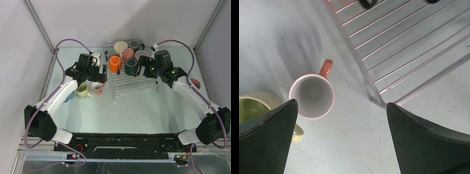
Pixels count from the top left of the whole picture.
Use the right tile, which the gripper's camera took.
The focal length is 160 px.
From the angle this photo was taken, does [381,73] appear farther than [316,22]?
Yes

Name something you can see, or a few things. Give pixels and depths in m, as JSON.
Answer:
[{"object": "pale green cup", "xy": [243, 112], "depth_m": 0.274}, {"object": "salmon cup", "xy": [312, 95], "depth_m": 0.313}]

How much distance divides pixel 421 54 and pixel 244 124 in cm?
36.0

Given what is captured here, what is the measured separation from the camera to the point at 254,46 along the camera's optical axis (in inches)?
11.05

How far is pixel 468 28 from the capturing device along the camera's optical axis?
38.2 cm

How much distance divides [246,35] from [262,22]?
3.9 centimetres

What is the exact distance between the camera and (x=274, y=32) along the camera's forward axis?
286 mm

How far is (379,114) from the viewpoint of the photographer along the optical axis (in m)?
0.353

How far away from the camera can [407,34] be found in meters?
0.349

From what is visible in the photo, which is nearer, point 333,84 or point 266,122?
point 266,122

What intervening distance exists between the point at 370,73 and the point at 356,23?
4.26 inches

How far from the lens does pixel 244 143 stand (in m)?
0.067

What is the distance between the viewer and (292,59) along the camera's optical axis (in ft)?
0.981

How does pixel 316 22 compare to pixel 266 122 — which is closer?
pixel 266 122

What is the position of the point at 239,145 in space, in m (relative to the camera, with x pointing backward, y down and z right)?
(-0.064, 0.026, -0.050)

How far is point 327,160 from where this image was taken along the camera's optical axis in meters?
0.336

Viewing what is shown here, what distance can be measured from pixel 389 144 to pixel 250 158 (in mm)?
338

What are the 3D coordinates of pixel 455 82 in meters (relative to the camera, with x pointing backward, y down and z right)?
(-0.389, -0.011, 0.242)
